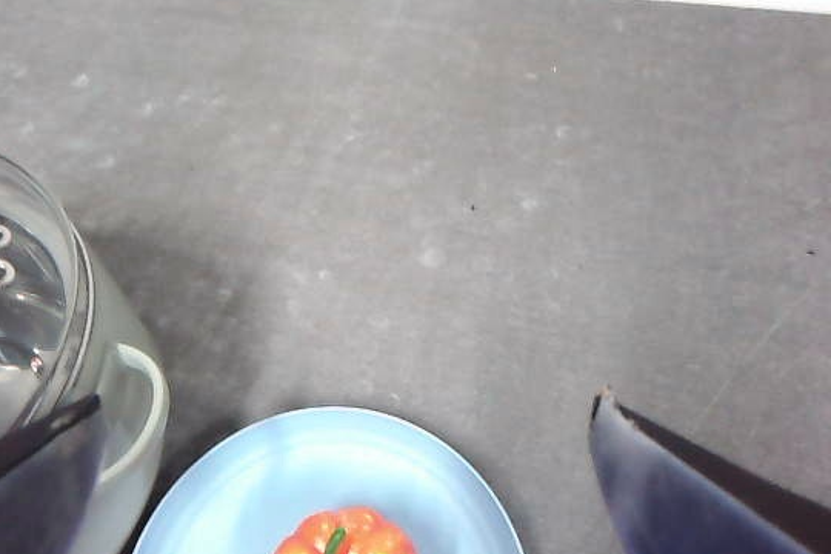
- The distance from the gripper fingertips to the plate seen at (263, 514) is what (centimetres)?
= 27
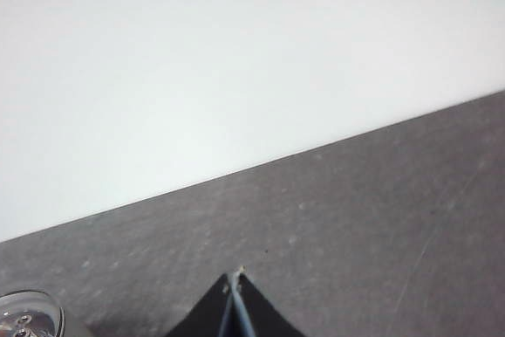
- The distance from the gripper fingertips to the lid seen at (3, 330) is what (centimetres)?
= 43
